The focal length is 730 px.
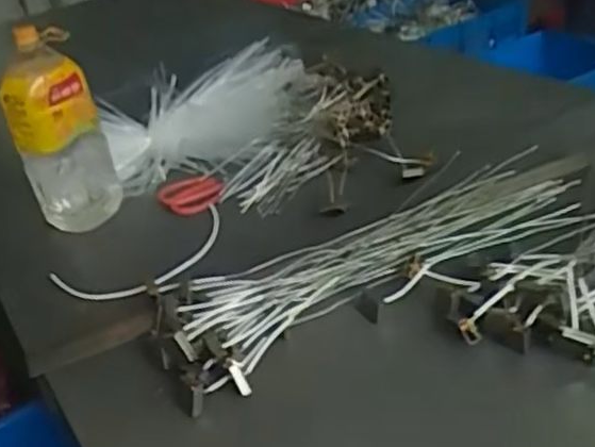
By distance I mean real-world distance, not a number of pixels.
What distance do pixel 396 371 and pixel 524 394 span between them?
0.127m

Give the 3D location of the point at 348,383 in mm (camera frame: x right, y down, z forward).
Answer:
(51, 161, 733)

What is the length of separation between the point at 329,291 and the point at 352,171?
1.046ft

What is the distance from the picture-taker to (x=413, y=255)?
892 mm

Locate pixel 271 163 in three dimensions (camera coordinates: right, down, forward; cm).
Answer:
(-4.0, -9.4, 114.8)

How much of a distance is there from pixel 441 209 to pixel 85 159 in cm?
53.5

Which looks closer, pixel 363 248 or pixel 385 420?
pixel 385 420

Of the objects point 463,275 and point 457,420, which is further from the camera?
point 463,275

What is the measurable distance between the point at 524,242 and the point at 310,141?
1.247 ft

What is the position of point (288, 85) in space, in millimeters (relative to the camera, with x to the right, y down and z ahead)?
(-14, -226, 1205)

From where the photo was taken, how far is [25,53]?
0.939m

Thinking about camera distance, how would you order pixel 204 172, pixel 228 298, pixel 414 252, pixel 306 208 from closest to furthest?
pixel 228 298 → pixel 414 252 → pixel 306 208 → pixel 204 172

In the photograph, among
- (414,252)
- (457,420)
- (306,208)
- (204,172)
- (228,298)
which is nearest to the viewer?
(457,420)

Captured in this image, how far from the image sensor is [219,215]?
42.40 inches

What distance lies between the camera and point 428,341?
29.90 inches

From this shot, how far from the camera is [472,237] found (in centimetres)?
90.1

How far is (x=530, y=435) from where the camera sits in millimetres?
650

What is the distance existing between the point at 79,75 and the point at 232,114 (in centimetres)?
29.3

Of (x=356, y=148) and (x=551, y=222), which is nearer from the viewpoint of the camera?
(x=551, y=222)

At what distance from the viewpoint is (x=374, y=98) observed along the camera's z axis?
119.7 centimetres

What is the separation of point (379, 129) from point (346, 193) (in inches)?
6.54

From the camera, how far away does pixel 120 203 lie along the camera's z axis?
1126mm

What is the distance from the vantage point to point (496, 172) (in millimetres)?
1094
